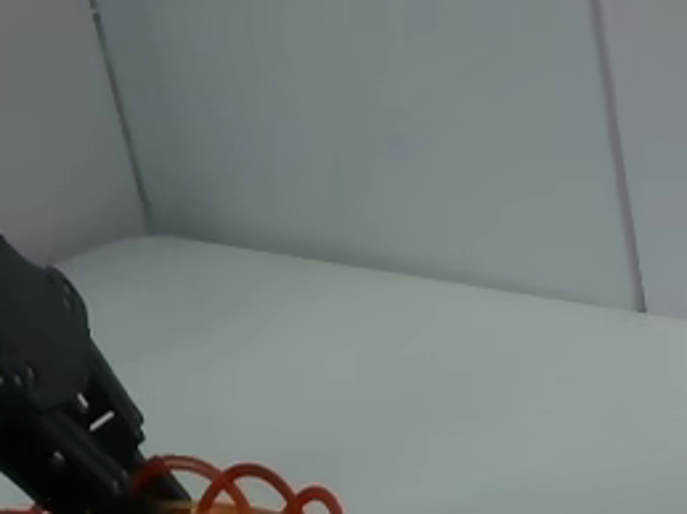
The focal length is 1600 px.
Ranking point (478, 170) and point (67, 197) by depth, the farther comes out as point (67, 197).
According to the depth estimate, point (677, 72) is 24.6 inches from the camera.
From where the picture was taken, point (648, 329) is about 26.5 inches away.
